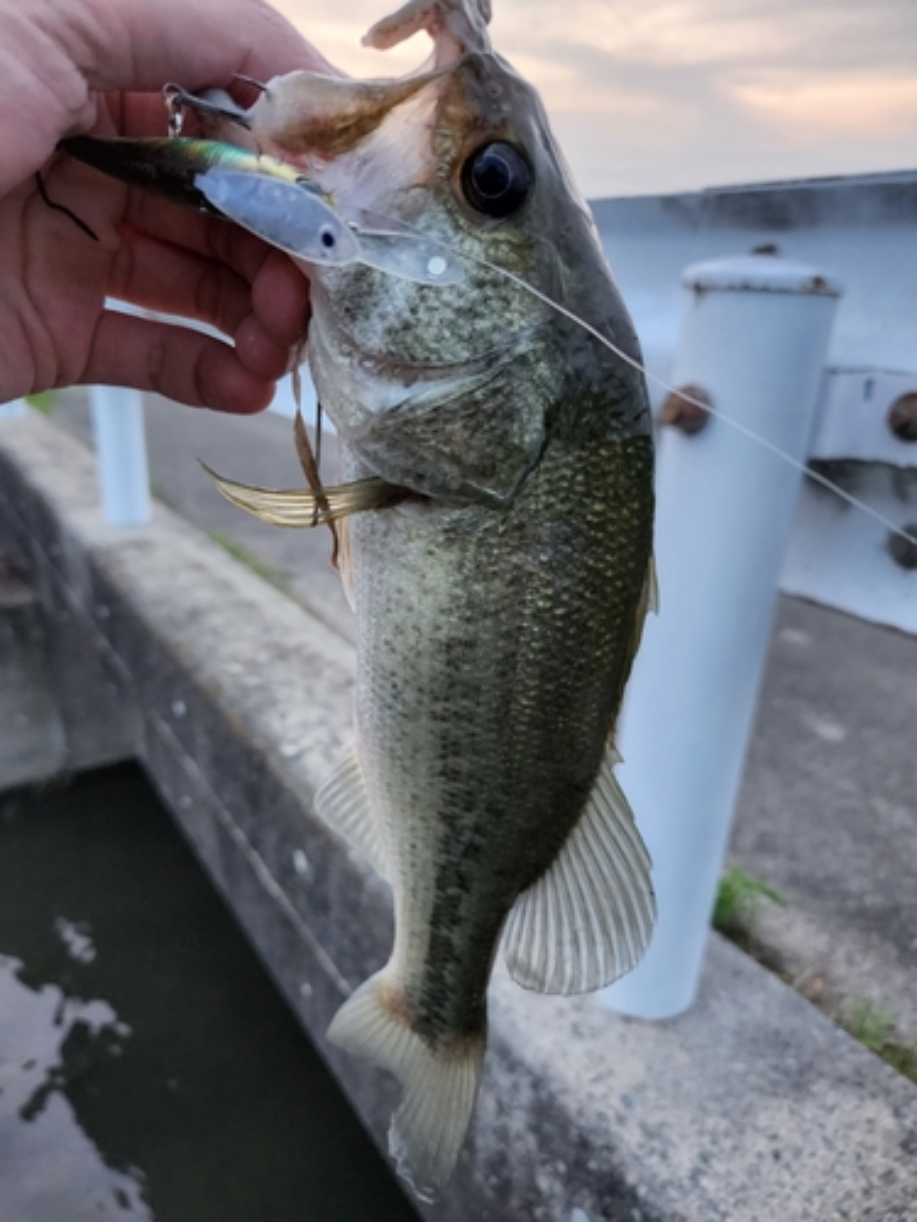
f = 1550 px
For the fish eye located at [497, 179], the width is 1.5 cm.
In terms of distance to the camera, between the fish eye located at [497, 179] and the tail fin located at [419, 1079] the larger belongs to the tail fin.
